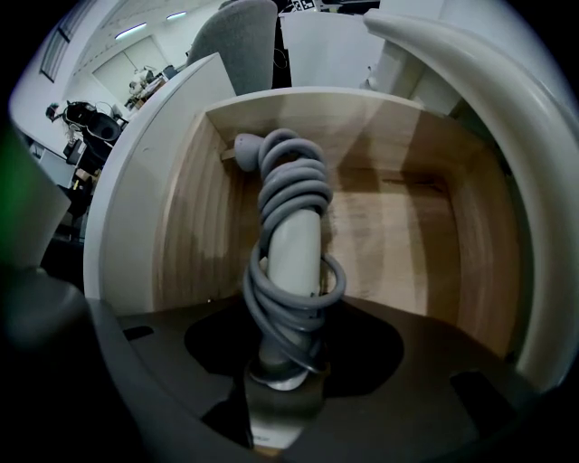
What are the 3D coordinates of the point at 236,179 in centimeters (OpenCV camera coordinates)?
(-5.2, -4.4, 11.6)

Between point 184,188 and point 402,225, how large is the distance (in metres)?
0.170

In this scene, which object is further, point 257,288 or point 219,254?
point 219,254

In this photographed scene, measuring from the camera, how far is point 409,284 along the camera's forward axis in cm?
9.9

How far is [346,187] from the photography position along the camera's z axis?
0.393 ft

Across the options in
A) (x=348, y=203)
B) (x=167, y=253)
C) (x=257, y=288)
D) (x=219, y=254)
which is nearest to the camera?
(x=167, y=253)

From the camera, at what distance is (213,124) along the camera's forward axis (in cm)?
7.5

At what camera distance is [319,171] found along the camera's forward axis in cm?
8.6

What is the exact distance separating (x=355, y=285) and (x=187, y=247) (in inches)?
4.91

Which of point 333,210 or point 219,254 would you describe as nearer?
point 219,254

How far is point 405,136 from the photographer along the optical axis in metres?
0.076

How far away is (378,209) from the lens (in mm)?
114

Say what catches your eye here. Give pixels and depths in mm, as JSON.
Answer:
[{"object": "hair dryer", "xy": [293, 243], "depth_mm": 79}]

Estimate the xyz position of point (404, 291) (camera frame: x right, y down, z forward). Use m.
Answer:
(0.102, 0.058, 0.098)

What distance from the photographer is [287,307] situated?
6.9cm

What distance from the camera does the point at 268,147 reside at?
85 millimetres

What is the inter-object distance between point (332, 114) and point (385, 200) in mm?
89

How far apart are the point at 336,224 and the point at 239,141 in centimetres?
9.9
